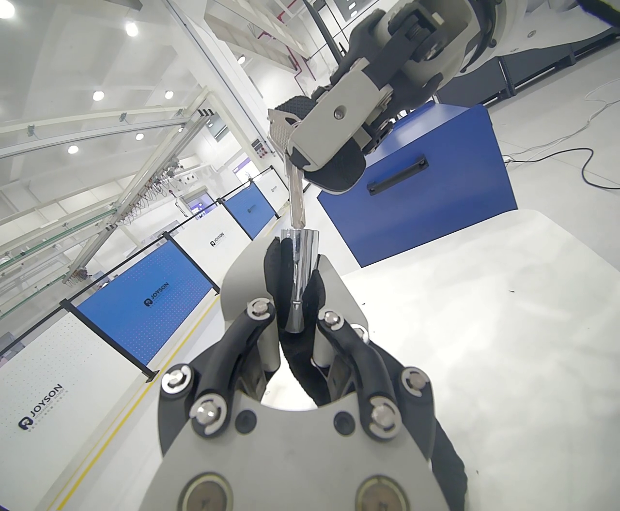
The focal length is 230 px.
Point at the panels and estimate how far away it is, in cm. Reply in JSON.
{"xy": [120, 300], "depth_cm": 256.9}
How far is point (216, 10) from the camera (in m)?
4.386
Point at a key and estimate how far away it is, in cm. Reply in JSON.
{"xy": [297, 194], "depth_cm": 12.1}
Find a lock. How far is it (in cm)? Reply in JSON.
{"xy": [301, 270], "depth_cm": 11.7}
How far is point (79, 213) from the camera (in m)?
5.239
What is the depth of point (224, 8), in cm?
443.8
